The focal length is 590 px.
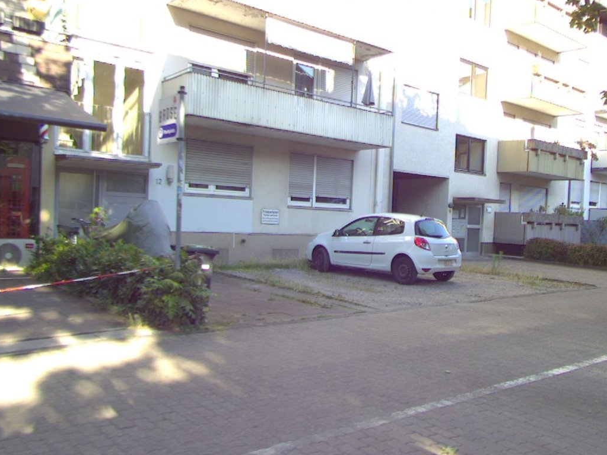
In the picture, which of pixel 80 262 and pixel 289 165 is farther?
pixel 289 165

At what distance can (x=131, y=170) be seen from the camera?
1405cm

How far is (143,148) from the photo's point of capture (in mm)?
14121

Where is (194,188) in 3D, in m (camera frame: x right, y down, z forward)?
(-2.75, -0.93, 15.09)

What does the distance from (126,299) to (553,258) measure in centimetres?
1702

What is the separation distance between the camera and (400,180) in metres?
23.4

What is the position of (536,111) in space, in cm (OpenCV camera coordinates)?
(1007, -482, 2503)

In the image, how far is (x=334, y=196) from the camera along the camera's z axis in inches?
731

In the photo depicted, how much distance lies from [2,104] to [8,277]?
3.15 meters

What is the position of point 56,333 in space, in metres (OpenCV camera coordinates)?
(-2.69, 1.11, 6.53)

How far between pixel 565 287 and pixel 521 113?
1365 centimetres

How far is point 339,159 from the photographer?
18079mm

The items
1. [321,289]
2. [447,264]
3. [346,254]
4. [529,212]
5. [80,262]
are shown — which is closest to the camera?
[80,262]

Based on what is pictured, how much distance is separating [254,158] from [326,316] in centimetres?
859

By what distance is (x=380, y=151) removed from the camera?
62.0ft

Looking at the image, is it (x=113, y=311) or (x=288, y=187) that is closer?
(x=113, y=311)

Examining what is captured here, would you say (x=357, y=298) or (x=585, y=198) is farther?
(x=585, y=198)

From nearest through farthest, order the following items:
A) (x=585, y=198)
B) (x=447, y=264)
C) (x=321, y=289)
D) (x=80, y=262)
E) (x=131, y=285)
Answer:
(x=131, y=285) → (x=80, y=262) → (x=321, y=289) → (x=447, y=264) → (x=585, y=198)

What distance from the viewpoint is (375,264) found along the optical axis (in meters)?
13.3

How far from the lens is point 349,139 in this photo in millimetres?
16690

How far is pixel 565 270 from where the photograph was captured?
56.3 ft

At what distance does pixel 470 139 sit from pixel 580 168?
19.6 ft

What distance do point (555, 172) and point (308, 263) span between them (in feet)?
46.8
